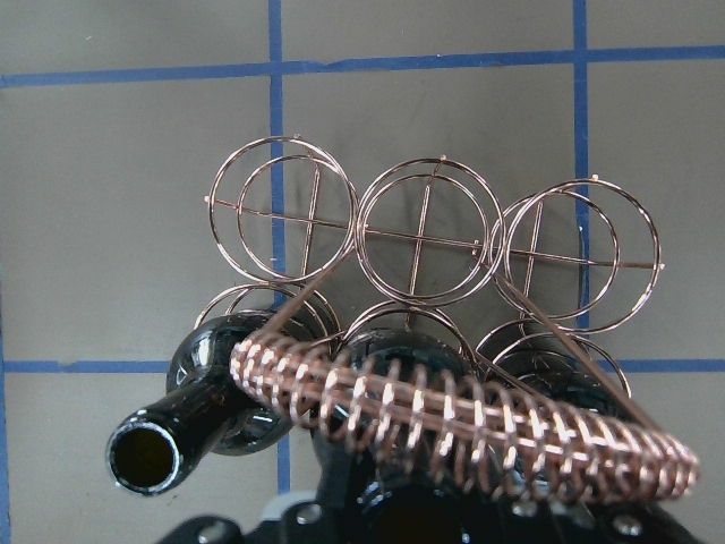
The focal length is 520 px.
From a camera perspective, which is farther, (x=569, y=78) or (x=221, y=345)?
(x=569, y=78)

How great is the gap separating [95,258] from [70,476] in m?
0.19

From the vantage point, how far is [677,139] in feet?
1.30

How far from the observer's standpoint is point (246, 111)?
41.9 cm

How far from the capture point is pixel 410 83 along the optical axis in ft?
1.34

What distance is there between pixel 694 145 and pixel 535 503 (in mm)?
384

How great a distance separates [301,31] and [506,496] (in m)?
0.39

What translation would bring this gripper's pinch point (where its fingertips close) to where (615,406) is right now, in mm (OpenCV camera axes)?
(102, 3, 79)

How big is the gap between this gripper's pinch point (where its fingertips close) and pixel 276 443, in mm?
296

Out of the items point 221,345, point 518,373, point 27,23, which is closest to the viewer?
point 221,345

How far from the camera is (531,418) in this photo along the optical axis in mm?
97

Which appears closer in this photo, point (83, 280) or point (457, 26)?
point (457, 26)

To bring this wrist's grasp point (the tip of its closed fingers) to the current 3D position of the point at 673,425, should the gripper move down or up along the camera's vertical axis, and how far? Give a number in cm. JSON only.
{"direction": "down", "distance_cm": 6.2}

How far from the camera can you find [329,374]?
99mm

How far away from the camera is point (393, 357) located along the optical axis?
0.22 metres

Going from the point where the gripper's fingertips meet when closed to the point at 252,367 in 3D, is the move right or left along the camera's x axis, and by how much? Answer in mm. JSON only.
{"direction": "left", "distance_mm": 34}

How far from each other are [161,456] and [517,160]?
33.1cm

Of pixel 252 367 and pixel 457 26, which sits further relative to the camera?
pixel 457 26

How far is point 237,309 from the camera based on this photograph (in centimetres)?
42.7

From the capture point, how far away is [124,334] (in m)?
0.43

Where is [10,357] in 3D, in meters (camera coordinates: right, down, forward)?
(-0.304, 0.075, 0.442)

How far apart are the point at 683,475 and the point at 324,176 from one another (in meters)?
0.35

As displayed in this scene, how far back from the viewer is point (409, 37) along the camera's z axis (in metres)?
0.41

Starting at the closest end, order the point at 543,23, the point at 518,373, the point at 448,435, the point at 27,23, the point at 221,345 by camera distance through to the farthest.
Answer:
the point at 448,435 < the point at 221,345 < the point at 518,373 < the point at 543,23 < the point at 27,23

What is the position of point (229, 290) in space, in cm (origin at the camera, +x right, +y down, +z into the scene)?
(-11.4, 1.8, 42.6)

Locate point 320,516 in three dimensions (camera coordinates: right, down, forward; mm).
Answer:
(-10, 52, 111)

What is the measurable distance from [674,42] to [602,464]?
1.341 feet
